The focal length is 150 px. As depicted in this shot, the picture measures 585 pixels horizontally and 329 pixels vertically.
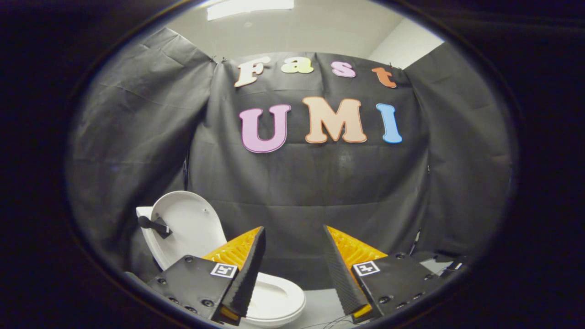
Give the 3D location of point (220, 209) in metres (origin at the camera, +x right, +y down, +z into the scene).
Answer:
(-0.430, 0.253, 0.744)

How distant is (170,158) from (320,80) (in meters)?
1.076

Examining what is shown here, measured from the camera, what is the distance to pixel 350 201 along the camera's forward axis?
74.7 centimetres

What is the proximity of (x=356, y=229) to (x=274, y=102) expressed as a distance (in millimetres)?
963

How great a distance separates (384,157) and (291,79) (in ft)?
2.659

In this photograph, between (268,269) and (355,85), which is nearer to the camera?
(268,269)

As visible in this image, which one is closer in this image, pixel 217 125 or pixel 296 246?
pixel 296 246

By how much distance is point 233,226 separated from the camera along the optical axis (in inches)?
28.88

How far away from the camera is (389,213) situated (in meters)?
0.724

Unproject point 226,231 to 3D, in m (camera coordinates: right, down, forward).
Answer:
(-0.397, 0.401, 0.728)

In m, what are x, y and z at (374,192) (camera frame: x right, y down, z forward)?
(0.434, 0.141, 0.747)

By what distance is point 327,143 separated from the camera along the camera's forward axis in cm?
76.6

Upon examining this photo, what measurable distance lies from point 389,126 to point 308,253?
989 mm

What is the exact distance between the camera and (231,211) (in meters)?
0.746

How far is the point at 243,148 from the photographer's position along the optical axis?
31.35 inches

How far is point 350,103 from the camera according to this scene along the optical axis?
2.550 ft

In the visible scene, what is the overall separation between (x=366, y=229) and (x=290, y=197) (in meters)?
0.476

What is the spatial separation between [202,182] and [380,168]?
102.4 cm

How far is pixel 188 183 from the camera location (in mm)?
730

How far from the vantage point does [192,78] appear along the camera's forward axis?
0.686 metres

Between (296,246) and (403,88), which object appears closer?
(296,246)
